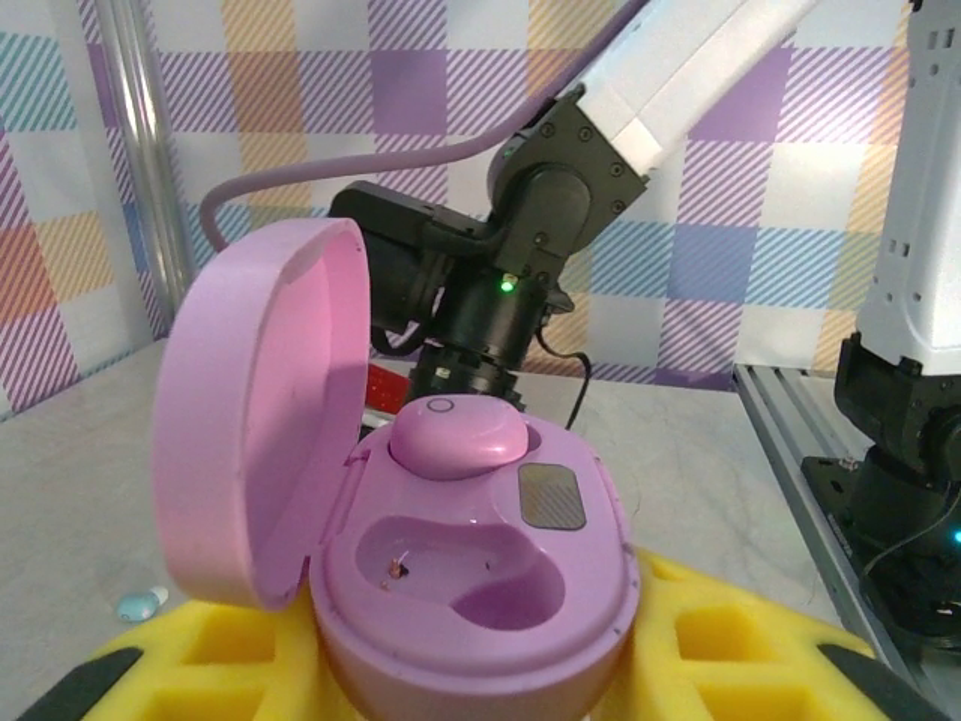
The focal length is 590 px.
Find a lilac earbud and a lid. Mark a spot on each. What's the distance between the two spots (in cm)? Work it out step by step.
Lilac earbud: pixel (458, 436), depth ≈ 8.2 cm
Lid: pixel (263, 421), depth ≈ 6.8 cm
Gap across the image ≈ 2.3 cm
Depth gap = 8.2 − 6.8 = 1.4 cm
Straight-line distance = √(gap across the image² + depth gap²) = √(2.3² + 1.4²) = 2.7 cm
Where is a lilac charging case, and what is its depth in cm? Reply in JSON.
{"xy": [481, 571], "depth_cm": 7.0}
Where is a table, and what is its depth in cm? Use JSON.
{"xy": [60, 496], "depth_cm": 45.5}
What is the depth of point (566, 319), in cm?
72.6
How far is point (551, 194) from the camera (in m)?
0.27
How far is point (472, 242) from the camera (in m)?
0.29
